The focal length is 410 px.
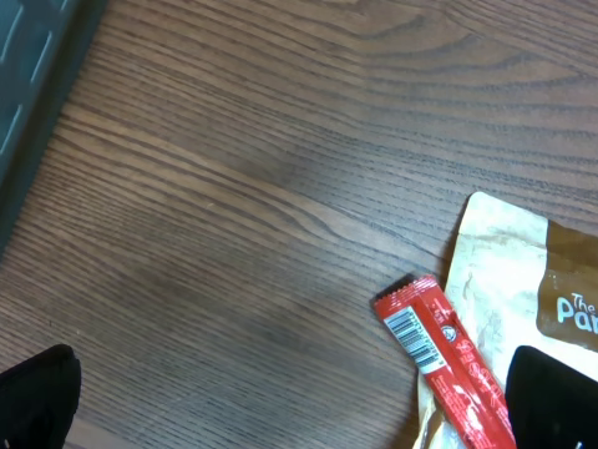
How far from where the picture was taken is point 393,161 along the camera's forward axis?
0.741 ft

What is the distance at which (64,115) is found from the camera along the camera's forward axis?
0.228 m

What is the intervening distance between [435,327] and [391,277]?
34mm

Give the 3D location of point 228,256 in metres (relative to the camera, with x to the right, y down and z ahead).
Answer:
(-0.039, 0.018, 0.223)

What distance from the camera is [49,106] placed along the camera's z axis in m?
0.215

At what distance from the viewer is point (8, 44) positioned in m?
0.156

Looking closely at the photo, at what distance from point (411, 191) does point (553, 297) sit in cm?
8.7

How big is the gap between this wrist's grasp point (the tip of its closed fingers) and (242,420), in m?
0.144

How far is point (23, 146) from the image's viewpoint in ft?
0.666

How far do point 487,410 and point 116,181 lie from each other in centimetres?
22.7

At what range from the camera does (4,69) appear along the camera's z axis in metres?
0.160

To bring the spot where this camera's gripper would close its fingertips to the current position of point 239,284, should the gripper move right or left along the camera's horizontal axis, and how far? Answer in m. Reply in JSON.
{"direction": "left", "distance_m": 0.029}

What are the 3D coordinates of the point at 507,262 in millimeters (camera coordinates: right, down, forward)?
(106, 19, 208)

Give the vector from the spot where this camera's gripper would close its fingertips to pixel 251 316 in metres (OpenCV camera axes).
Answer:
(-0.023, 0.016, 0.126)

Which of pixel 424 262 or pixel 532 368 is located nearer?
pixel 532 368

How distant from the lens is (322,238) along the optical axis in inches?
8.78

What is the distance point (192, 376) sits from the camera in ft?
0.717

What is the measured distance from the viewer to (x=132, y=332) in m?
0.220

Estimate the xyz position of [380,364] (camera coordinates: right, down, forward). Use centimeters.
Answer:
(4.4, 7.6, 21.9)

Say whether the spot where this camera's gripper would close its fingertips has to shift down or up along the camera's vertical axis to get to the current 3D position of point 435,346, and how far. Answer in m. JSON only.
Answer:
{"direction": "down", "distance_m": 0.027}

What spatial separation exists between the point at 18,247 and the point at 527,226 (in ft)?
0.927

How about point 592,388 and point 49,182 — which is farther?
point 49,182

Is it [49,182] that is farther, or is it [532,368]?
[49,182]

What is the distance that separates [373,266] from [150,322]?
126 mm

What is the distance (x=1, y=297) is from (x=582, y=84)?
1.141 feet
